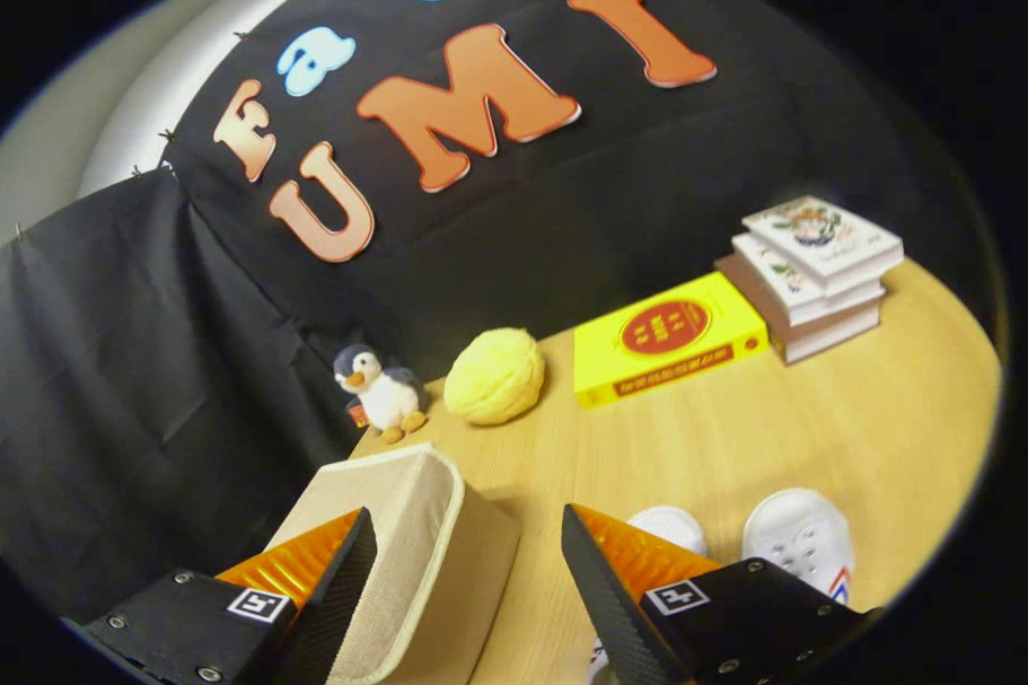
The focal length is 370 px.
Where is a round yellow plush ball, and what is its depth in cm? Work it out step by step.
Position in the image: (494, 377)
Endpoints: (445, 402), (540, 354)
Size in pixels = √((540 − 445)² + (402 − 354)²) = 106 px
Real size ≈ 16.5 cm
Distance from the camera = focal length × real size / size in pixels = 370 × 16.5 / 106 = 57.6 cm
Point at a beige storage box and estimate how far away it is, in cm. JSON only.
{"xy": [424, 611], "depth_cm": 20.3}
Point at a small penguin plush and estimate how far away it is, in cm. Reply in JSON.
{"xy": [389, 391], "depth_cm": 69.6}
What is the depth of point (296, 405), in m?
1.08
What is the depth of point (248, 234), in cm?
91.6
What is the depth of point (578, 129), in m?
0.52
